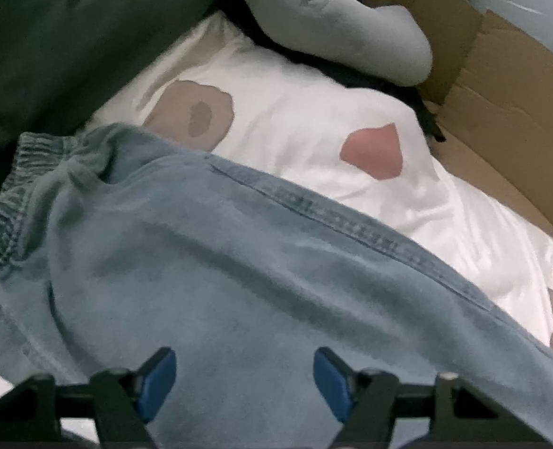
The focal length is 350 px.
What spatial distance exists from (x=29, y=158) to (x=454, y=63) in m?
0.52

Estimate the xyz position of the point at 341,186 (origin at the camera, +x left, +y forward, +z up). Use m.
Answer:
(-0.052, 0.277, 0.031)

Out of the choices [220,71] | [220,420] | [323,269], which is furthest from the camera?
[220,71]

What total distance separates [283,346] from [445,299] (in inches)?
5.16

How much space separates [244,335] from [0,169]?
0.24m

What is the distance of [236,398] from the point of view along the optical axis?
17.6cm

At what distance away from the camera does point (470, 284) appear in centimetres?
25.1

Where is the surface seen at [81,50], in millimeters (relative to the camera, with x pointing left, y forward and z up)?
(154, 229, 150)

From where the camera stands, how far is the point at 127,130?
241mm

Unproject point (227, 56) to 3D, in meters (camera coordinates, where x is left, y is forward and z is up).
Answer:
(0.047, 0.331, 0.176)

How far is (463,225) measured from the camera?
0.32 m

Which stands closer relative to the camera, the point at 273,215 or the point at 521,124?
the point at 273,215

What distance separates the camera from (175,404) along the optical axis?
0.17 m

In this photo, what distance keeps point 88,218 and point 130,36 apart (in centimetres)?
17.2

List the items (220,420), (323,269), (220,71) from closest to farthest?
(220,420) < (323,269) < (220,71)

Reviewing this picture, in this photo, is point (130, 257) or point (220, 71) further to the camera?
point (220, 71)

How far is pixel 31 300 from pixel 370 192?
0.26 m

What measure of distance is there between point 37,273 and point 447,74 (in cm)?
53.9

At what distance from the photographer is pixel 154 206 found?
220 millimetres

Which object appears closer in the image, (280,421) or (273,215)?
(280,421)

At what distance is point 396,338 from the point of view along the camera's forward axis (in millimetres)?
226

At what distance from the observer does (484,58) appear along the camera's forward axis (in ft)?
1.24

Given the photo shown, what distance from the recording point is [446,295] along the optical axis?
0.24 m
